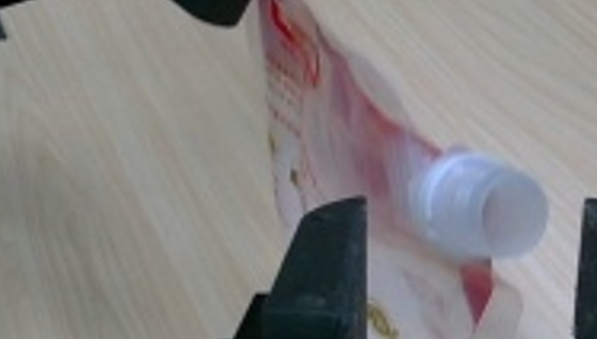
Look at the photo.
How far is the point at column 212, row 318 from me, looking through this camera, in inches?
13.4 inches
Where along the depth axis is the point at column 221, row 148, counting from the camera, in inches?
16.3 inches
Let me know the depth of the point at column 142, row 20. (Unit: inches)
19.7 inches
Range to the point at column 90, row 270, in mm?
369 millimetres
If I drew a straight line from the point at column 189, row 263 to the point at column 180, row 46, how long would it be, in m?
0.173 metres
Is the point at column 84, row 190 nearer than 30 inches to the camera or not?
yes
